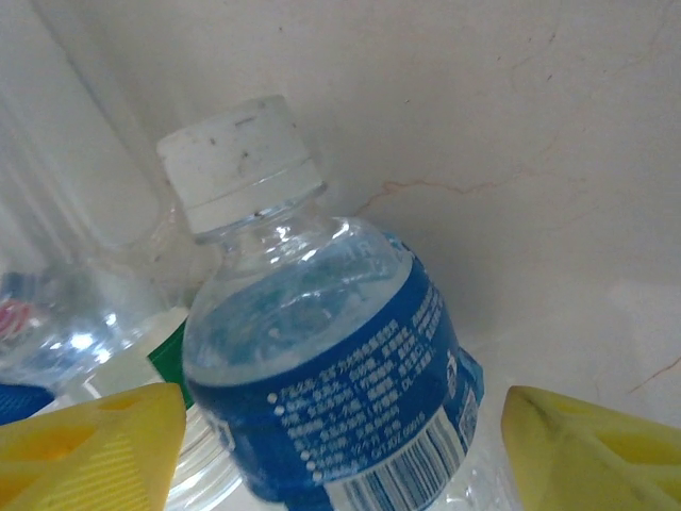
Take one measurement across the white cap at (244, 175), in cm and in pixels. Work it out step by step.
Physical span ≈ 1.9 cm
Edges: (219, 114), (259, 209)
Apparent span = √((259 − 219)² + (209 − 114)²) = 103 px
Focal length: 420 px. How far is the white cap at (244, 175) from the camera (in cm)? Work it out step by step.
Distance from the camera = focal length × physical span ÷ apparent span = 420 × 1.9 ÷ 103 = 7.7 cm
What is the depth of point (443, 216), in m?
0.123
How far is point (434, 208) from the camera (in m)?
0.122
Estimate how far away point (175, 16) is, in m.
0.114
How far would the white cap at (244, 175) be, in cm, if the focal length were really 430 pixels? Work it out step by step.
Distance from the camera = focal length × physical span ÷ apparent span = 430 × 1.9 ÷ 103 = 7.9 cm
